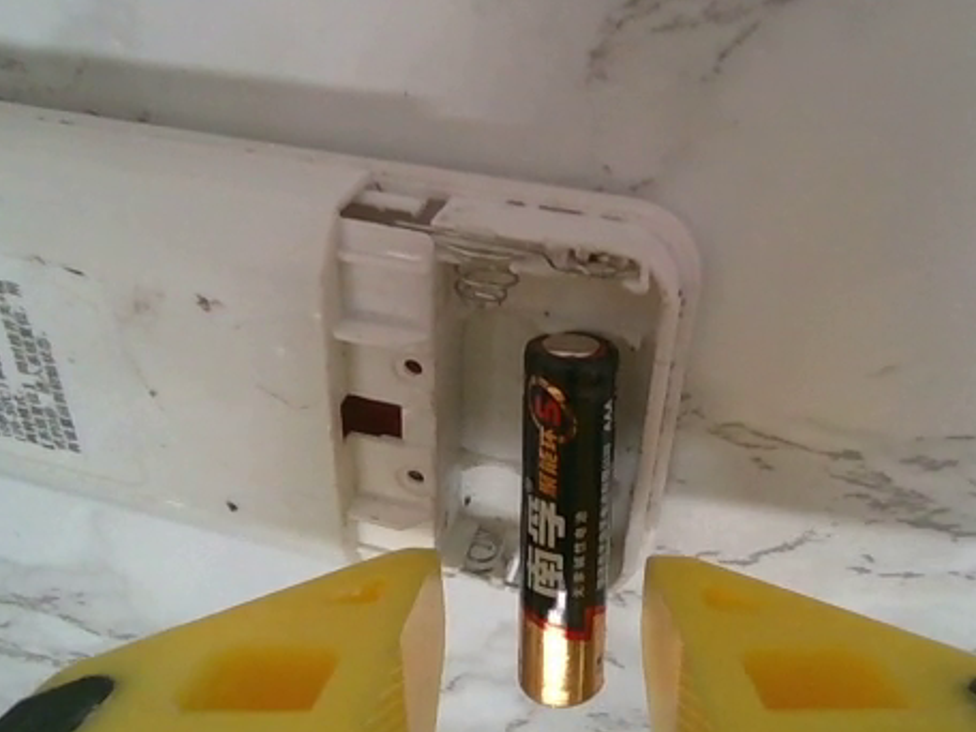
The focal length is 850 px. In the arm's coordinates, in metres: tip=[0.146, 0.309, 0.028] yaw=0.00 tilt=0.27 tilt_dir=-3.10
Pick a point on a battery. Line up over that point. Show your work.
Battery: at (568, 499)
Where the gripper would land: (549, 582)
Gap right in the picture ≈ 0.002 m
Gap up in the picture ≈ 0.012 m
Picture right, in the arm's axes = (cos(yaw), sin(yaw)) = (cos(0.00), sin(0.00)) = (1.000, 0.000)
Picture up, in the arm's axes = (-sin(yaw), cos(yaw)) = (0.000, 1.000)
Move = gap right × picture right + gap up × picture up = 0.002 × (1.000, 0.000) + 0.012 × (0.000, 1.000) = (0.002, 0.012) m
Goal = tip + move = (0.146, 0.309) + (0.002, 0.012) = (0.148, 0.321) m
Distance to move = √(0.002² + 0.012²) = 0.012 m
Lined up to begin with (within 0.02 m)? 0.012 < 0.02, so yes
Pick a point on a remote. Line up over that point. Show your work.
Remote: at (112, 328)
Where the gripper would land: (549, 582)
Gap right in the picture ≈ -0.050 m
Gap up in the picture ≈ 0.027 m
Picture right, in the arm's axes = (cos(yaw), sin(yaw)) = (cos(0.00), sin(0.00)) = (1.000, 0.000)
Picture up, in the arm's axes = (-sin(yaw), cos(yaw)) = (0.000, 1.000)
Move = gap right × picture right + gap up × picture up = -0.050 × (1.000, 0.000) + 0.027 × (0.000, 1.000) = (-0.050, 0.027) m
Goal = tip + move = (0.146, 0.309) + (-0.050, 0.027) = (0.096, 0.336) m
Distance to move = √((-0.050)² + 0.027²) = 0.057 m
Lined up to begin with (within 0.02 m)? 0.057 ≥ 0.02, so no
